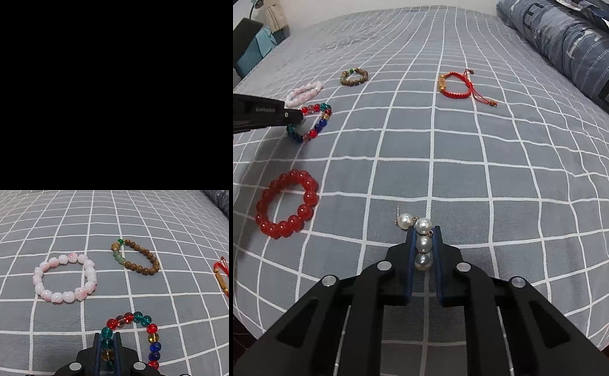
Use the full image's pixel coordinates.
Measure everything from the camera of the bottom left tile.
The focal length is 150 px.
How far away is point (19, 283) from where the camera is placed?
5.90 inches

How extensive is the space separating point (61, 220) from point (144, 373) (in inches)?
10.42

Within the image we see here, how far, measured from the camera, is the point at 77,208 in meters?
0.28

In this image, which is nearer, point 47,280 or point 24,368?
point 24,368

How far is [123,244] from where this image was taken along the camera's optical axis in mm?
212

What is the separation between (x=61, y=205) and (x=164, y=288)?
27.9 cm

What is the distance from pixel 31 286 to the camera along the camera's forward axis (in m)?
0.15

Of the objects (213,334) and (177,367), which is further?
(213,334)

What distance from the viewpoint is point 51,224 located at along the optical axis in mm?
234

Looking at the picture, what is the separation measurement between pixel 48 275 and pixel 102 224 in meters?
0.13

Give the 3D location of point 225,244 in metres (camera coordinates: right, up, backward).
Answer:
(0.284, 0.110, -0.300)

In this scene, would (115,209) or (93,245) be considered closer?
(93,245)

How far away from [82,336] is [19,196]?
1.497 ft

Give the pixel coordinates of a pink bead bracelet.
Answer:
(65, 278)

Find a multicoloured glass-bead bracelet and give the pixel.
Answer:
(153, 330)

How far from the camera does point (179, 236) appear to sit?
26.0 cm

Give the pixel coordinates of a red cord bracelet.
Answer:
(227, 279)

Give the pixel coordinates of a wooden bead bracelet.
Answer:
(136,257)

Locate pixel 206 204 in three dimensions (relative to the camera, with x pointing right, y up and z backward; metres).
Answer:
(0.419, 0.374, -0.522)

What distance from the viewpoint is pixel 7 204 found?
0.30 metres

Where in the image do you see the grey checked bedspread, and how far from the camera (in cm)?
[10,244], 19.1 cm

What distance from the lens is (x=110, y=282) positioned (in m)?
0.17
